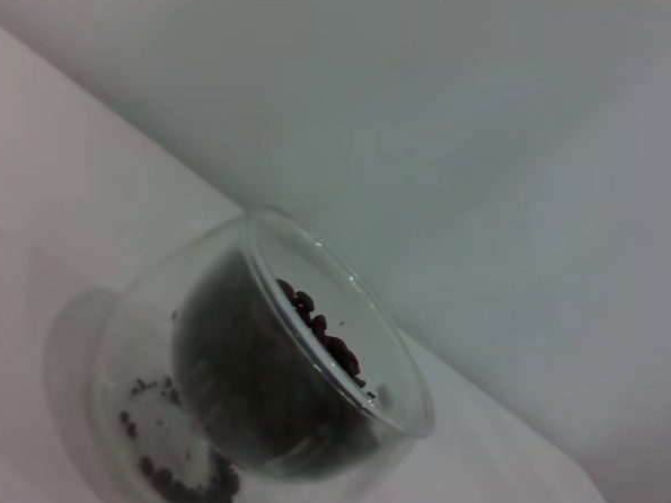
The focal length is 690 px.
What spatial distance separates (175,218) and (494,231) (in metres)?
0.30

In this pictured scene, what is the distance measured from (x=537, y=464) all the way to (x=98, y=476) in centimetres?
57.2

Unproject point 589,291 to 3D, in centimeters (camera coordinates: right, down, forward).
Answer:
(23.8, 3.8, 65.4)

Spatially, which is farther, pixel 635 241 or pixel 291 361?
pixel 635 241

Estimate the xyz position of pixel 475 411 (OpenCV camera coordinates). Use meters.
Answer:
(0.125, 0.143, 0.618)

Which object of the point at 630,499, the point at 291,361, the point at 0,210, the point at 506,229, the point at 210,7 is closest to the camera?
the point at 291,361

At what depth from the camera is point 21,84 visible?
12.63 inches

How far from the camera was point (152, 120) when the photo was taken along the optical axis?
0.41 metres

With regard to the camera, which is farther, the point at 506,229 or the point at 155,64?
the point at 506,229

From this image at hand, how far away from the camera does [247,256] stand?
0.19 meters

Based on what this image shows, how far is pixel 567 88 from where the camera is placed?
19.30 inches

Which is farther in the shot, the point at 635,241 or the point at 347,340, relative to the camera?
the point at 635,241

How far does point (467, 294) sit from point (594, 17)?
0.25 meters

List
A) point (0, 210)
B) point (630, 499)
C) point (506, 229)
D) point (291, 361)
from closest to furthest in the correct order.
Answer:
point (291, 361) < point (0, 210) < point (506, 229) < point (630, 499)

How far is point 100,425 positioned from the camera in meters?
0.21

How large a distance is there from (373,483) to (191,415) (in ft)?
0.56

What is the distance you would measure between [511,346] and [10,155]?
522 millimetres

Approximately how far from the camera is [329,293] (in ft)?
0.83

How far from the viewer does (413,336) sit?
0.63 meters

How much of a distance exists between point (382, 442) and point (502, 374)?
1.773ft

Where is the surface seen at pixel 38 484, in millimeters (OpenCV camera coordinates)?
(-76, 60, 177)

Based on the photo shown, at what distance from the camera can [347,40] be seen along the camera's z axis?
41.8 centimetres

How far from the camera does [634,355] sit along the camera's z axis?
75.1 centimetres
